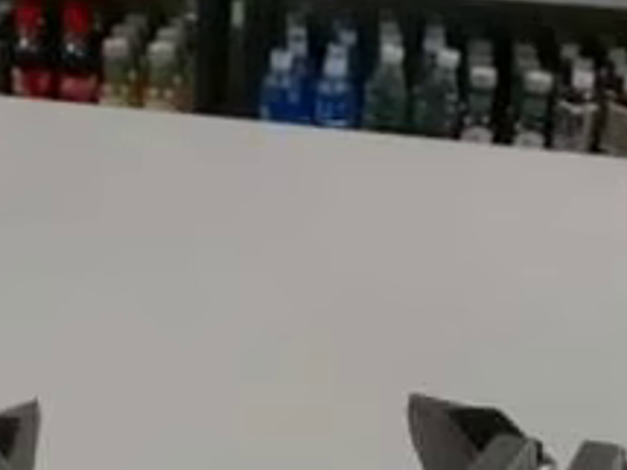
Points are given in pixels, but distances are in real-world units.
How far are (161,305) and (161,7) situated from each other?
123.9 centimetres

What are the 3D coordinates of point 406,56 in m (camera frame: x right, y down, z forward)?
(0.144, -0.278, 1.550)

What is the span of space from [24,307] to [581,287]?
0.274 meters

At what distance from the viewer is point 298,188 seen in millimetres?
567

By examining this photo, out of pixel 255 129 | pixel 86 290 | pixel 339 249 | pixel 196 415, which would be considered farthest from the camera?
pixel 255 129

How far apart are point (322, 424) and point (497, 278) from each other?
15.2 centimetres

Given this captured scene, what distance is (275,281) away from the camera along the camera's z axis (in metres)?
0.477

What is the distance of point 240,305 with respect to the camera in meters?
0.456

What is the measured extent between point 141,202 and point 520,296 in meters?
0.209

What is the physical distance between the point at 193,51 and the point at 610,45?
674mm

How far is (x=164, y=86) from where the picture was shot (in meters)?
1.480

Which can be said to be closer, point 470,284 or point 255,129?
point 470,284

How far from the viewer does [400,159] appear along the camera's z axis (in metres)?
0.611

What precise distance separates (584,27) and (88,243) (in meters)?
1.308

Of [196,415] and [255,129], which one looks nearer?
[196,415]

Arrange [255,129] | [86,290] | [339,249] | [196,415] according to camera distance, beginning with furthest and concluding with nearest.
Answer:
1. [255,129]
2. [339,249]
3. [86,290]
4. [196,415]

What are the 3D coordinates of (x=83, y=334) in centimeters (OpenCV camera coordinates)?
(-10.4, 4.5, 42.6)

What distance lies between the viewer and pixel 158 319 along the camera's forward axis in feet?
1.444

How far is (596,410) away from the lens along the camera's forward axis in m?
0.411

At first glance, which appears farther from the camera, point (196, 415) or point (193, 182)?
point (193, 182)

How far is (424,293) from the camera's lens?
0.480m

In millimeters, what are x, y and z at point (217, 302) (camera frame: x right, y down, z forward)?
(-46, 32, 456)

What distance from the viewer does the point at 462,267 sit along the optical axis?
50.6 centimetres
